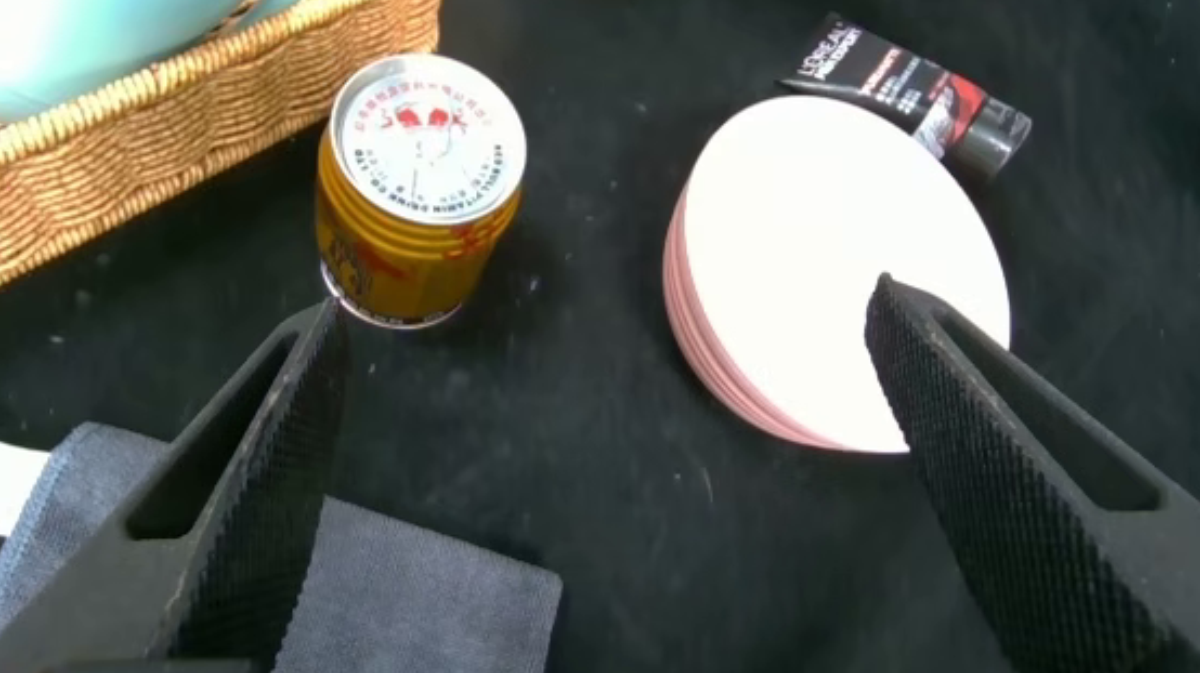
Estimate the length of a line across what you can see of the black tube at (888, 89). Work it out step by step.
Physical span ≈ 12.0 cm
Opposite edges: (809, 49), (1013, 153)
Apparent span = √((1013 − 809)² + (153 − 49)²) = 229 px
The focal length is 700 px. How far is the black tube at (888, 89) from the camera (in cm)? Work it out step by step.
Distance = focal length × physical span ÷ apparent span = 700 × 12.0 ÷ 229 = 36.7 cm
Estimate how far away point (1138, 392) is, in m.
0.397
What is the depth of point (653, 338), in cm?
31.3
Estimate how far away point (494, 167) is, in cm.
21.2
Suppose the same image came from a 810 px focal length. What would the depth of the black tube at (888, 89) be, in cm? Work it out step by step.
Distance = focal length × physical span ÷ apparent span = 810 × 12.0 ÷ 229 = 42.4 cm
